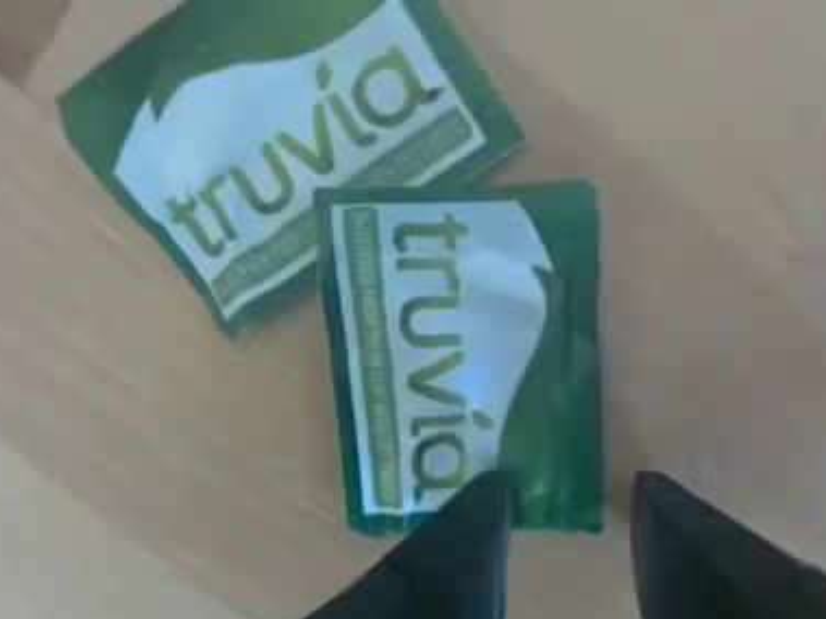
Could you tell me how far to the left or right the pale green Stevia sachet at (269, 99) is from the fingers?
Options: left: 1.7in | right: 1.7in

left: 1.7in

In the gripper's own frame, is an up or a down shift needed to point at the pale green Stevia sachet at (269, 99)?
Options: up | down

up

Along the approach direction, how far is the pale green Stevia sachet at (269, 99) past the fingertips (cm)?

1.0cm

